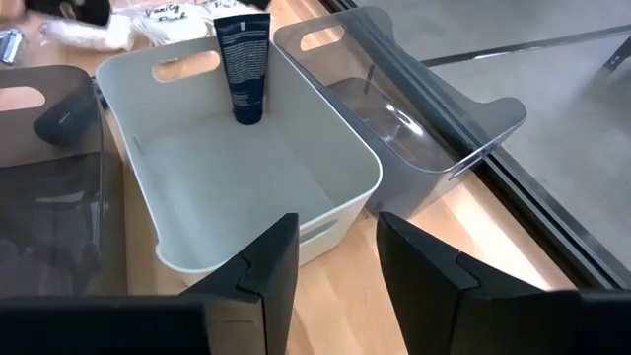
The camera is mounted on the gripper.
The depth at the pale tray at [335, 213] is 18.1 cm.
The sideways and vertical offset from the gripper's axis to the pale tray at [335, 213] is 0.2 cm right and 2.8 cm down.
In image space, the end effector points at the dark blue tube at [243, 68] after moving up.
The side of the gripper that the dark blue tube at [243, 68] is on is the left.
